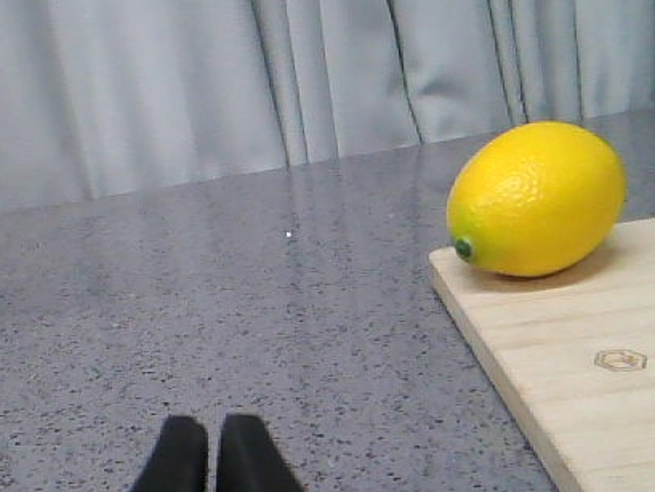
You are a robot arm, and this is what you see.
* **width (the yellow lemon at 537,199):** 7 centimetres.
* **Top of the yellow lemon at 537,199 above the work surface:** 8 centimetres.
